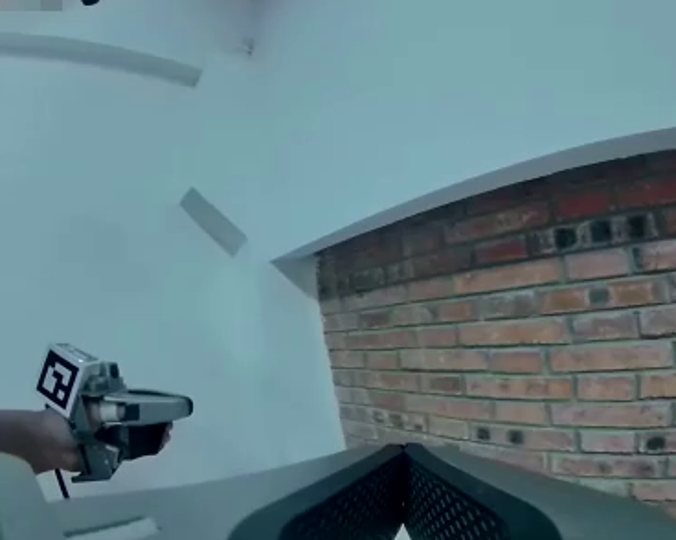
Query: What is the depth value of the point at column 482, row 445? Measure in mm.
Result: 493 mm.
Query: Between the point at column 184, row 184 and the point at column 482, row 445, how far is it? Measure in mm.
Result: 1113 mm.
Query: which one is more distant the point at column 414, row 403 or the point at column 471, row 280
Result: The point at column 414, row 403.
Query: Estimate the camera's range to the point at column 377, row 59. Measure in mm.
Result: 557 mm.
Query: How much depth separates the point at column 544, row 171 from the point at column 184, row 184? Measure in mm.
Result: 496 mm.
